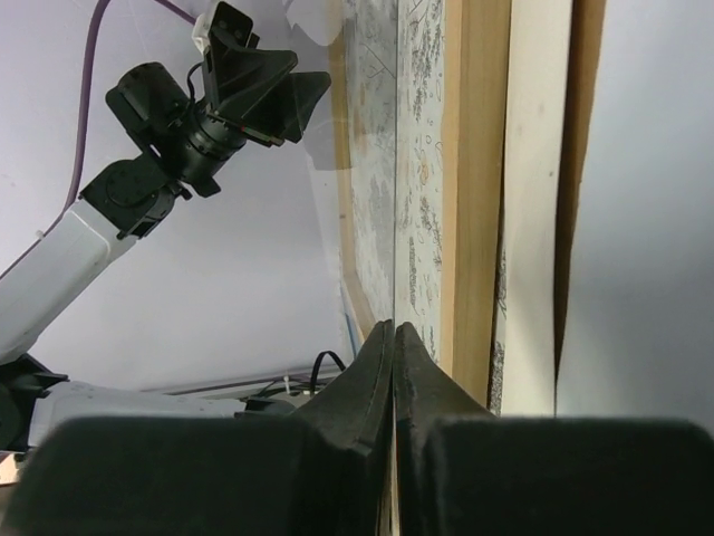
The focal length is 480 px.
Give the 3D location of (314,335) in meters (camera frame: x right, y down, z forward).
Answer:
(-0.075, 0.121, 0.876)

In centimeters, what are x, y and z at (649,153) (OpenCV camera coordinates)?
(5.5, -2.2, 8.6)

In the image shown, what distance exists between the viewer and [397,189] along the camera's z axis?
314 mm

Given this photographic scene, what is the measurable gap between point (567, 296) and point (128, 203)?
0.461m

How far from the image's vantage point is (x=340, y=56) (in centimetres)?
50.5

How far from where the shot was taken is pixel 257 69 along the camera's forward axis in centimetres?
41.7

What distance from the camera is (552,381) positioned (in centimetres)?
13.0

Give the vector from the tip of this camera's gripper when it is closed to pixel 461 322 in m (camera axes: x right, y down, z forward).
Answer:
(0.026, 0.000, 0.027)

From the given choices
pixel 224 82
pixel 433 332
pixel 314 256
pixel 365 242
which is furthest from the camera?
pixel 314 256

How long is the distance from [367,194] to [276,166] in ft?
0.888

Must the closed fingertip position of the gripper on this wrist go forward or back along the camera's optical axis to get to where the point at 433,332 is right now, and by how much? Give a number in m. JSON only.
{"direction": "forward", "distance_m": 0.110}

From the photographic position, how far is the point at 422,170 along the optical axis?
25.4 centimetres

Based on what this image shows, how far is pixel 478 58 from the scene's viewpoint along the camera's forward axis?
0.145 m

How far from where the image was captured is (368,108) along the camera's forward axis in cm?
38.6

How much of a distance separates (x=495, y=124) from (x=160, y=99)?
16.67 inches

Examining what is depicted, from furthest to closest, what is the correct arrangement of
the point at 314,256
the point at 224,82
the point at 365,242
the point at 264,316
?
the point at 264,316 → the point at 314,256 → the point at 365,242 → the point at 224,82

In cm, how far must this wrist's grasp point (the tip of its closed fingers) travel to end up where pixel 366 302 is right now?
36.8

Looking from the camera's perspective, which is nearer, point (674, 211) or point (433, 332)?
point (674, 211)

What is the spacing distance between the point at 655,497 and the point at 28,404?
1.889 feet

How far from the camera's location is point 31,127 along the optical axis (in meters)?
0.583

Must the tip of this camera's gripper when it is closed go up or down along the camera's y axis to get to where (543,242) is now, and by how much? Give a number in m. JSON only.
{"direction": "up", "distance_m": 0.027}

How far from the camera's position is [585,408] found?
0.116 meters

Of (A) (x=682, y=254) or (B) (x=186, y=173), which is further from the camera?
(B) (x=186, y=173)

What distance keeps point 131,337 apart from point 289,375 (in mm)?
275

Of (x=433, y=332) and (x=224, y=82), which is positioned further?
(x=224, y=82)

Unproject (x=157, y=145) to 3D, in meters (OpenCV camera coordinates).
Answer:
(-0.197, -0.122, 0.498)

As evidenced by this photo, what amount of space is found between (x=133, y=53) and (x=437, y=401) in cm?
59.5
